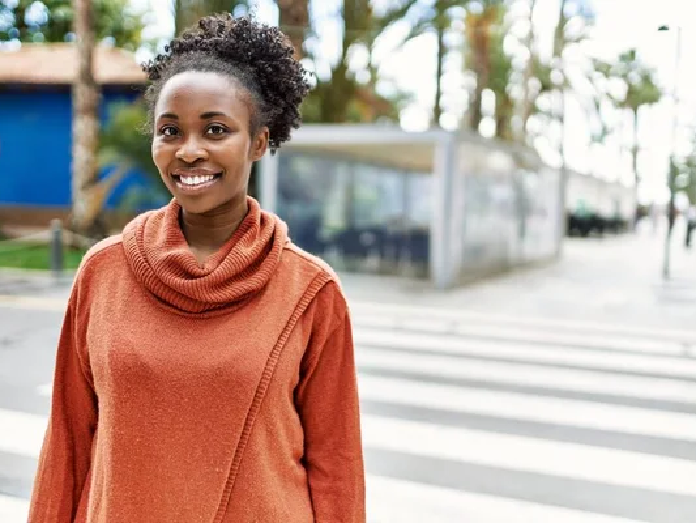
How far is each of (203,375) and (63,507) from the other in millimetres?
468

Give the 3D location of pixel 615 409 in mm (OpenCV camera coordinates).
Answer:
(2064, 1143, 6529)

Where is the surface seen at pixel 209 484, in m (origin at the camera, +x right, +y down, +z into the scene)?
(-0.25, 0.41, 1.55)

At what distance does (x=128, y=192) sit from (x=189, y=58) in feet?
60.0

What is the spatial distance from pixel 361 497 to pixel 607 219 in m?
41.8

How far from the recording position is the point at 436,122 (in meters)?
22.7

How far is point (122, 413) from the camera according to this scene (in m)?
1.55

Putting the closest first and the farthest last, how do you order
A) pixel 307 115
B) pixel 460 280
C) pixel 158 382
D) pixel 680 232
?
pixel 158 382
pixel 460 280
pixel 307 115
pixel 680 232

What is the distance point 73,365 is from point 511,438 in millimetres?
4393

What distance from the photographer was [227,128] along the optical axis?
1.60 meters

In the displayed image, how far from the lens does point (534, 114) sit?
40749 millimetres

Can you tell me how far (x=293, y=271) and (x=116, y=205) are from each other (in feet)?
72.4

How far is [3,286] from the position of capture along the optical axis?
42.5 feet

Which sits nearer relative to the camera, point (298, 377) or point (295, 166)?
point (298, 377)

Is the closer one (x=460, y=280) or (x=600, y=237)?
(x=460, y=280)

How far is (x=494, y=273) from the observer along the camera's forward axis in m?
17.5

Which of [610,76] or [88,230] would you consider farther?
[610,76]

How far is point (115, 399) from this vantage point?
156cm

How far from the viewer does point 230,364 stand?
152 centimetres

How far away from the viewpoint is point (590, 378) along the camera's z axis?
7702 mm

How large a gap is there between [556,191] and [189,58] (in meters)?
22.5

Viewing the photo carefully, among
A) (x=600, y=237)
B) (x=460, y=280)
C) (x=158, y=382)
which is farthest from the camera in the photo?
(x=600, y=237)

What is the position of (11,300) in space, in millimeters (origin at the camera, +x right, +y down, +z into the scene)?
(-4666, 533, 11641)
